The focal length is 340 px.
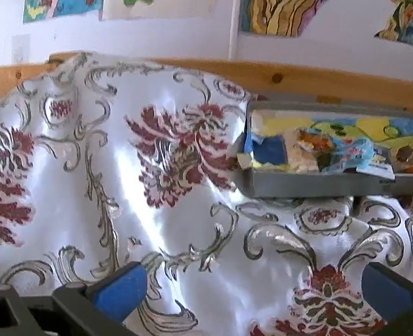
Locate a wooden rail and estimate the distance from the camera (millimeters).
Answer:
(342, 81), 583 millimeters

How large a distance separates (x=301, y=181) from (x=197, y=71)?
10.43 inches

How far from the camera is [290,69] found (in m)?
0.595

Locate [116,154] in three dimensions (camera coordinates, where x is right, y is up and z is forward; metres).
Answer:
(-0.094, 0.014, 0.345)

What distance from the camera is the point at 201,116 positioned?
46.5cm

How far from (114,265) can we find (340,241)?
0.682 feet

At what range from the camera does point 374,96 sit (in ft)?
1.897

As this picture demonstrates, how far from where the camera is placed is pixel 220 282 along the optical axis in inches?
11.46

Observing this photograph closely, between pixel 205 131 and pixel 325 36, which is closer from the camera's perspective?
pixel 205 131

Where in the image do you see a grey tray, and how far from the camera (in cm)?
(365, 184), 36.6 cm

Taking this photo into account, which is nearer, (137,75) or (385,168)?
(385,168)

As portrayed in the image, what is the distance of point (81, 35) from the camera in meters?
0.699

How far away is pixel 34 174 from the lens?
1.058ft

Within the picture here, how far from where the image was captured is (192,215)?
33.7 cm

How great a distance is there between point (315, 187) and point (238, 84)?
30.7 cm

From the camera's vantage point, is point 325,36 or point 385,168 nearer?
point 385,168

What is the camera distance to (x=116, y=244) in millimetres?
278

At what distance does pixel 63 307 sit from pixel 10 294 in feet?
0.061

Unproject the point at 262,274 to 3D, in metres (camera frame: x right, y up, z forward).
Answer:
(0.050, -0.098, 0.296)
